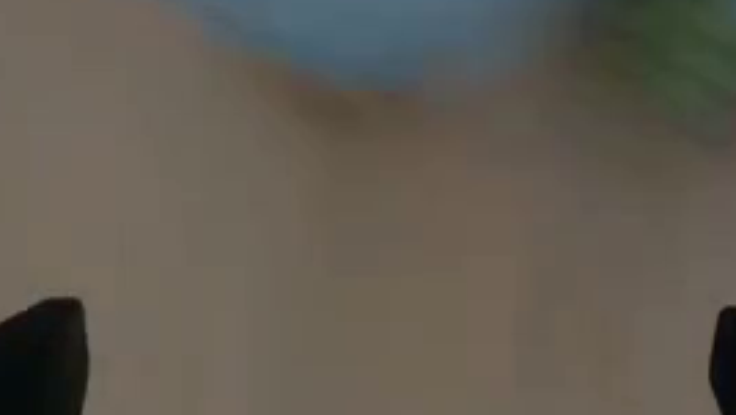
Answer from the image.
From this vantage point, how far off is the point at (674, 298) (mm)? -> 177
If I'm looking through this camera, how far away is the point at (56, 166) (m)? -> 0.181
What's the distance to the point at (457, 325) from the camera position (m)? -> 0.178
